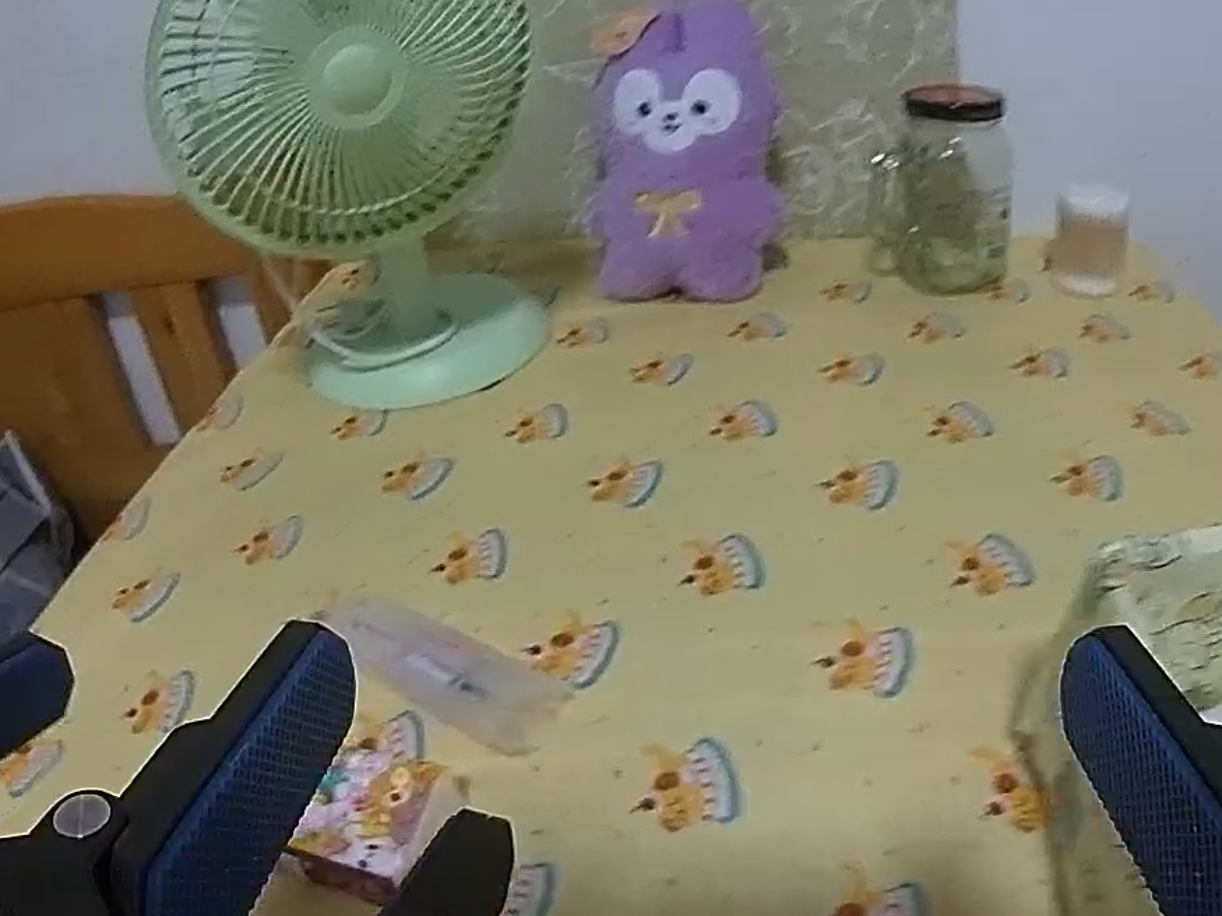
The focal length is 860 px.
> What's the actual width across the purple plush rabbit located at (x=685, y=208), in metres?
0.120 m
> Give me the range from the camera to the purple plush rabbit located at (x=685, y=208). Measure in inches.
23.2 in
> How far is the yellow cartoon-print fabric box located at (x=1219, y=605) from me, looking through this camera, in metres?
0.225 m
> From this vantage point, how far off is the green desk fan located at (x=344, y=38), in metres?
0.369 m
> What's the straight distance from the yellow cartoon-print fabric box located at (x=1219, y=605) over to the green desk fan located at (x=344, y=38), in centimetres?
43.3 cm
